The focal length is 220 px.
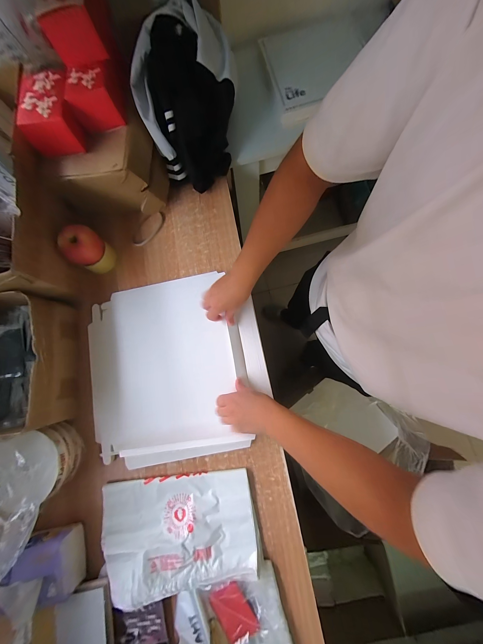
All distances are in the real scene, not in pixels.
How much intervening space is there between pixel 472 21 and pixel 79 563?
82.2cm

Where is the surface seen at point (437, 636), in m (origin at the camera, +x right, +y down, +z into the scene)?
(0.787, 1.262, 0.868)

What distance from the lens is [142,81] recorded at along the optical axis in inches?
17.37

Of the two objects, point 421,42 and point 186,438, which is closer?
point 421,42

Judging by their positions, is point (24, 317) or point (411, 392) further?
point (24, 317)

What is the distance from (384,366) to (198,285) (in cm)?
40.0

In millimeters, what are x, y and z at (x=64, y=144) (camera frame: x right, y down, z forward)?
(-356, -358, 436)

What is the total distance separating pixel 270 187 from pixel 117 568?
28.46 inches

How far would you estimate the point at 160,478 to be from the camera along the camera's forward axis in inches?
17.67

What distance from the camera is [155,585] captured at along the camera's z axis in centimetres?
38.8

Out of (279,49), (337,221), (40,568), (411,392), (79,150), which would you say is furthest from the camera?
(337,221)

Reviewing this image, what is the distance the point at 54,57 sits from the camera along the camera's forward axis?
1.358 ft

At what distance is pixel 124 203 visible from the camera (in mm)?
517

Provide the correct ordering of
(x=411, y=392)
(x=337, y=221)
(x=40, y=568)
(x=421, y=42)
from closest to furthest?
(x=421, y=42), (x=411, y=392), (x=40, y=568), (x=337, y=221)

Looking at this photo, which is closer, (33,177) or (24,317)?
(33,177)

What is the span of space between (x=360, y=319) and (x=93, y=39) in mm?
663

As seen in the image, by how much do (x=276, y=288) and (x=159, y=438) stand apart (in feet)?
3.54

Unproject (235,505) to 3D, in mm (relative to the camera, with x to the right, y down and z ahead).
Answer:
(-11, 370, 435)

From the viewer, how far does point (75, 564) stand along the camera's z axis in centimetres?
40.2

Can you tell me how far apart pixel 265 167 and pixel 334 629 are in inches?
61.69

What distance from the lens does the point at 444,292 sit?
18.4cm

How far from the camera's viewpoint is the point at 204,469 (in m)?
0.45

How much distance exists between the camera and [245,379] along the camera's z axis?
1.510 feet
